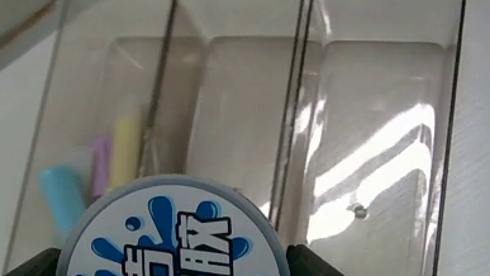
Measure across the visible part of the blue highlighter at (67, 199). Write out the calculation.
Real size ~ 2.3 cm
Edge pixels: (48, 206), (83, 195)
Size in pixels = sqrt((83 - 48)**2 + (206 - 195)**2) = 37 px
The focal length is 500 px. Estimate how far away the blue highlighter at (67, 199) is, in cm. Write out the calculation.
Depth = focal length * real size / size in pixels = 500 * 2.3 / 37 = 31.1 cm
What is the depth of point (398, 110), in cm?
30.6
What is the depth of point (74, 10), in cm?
41.6
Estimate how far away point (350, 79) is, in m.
0.320
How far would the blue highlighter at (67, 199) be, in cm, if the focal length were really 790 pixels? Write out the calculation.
Depth = focal length * real size / size in pixels = 790 * 2.3 / 37 = 49.1 cm
